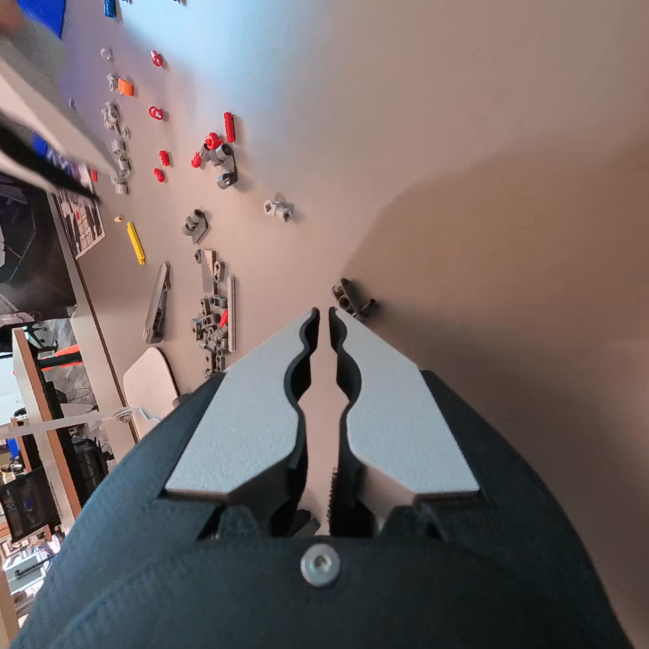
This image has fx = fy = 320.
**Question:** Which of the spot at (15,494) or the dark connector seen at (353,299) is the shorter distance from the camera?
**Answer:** the dark connector seen at (353,299)

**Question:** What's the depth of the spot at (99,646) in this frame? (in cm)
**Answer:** 4 cm

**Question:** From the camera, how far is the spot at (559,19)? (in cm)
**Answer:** 10 cm

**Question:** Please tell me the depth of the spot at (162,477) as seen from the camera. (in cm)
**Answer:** 6 cm

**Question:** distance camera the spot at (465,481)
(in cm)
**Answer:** 6 cm

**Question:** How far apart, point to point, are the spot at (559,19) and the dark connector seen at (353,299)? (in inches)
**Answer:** 4 in

